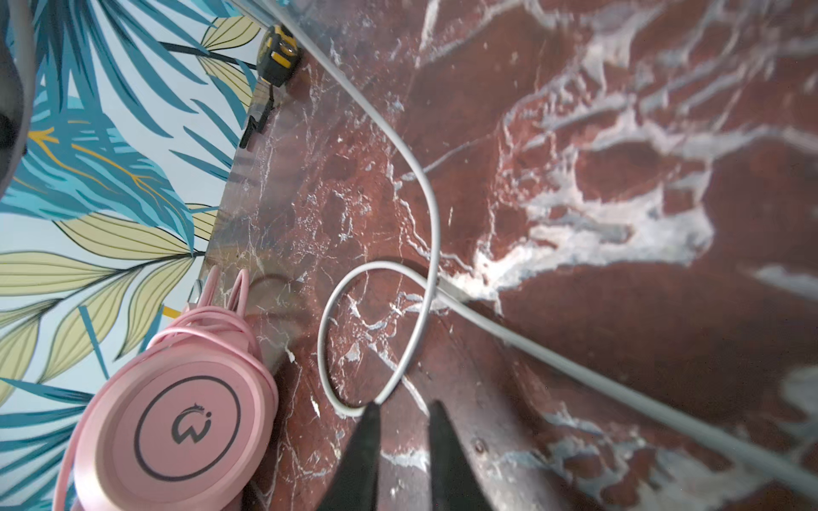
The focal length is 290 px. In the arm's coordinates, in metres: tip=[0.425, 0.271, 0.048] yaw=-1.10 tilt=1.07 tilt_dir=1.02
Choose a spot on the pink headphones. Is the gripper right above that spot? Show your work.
Pink headphones: at (168, 440)
Where the gripper would land: (456, 405)
Error right in the image ≈ -0.158 m
Error up in the image ≈ -0.022 m
Image right, in the arm's axes = (cos(yaw), sin(yaw)) = (cos(-1.10), sin(-1.10)) = (0.454, -0.891)
Image up, in the arm's axes = (-sin(yaw), cos(yaw)) = (0.891, 0.454)
Move = error right × image right + error up × image up = -0.158 × (0.454, -0.891) + (-0.022) × (0.891, 0.454) = (-0.091, 0.131) m
Target = tip + move = (0.425, 0.271) + (-0.091, 0.131) = (0.334, 0.402) m
Distance to move = √((-0.091)² + 0.131²) = 0.160 m
Lined up (within 0.02 m)? 0.160 ≥ 0.02, so no
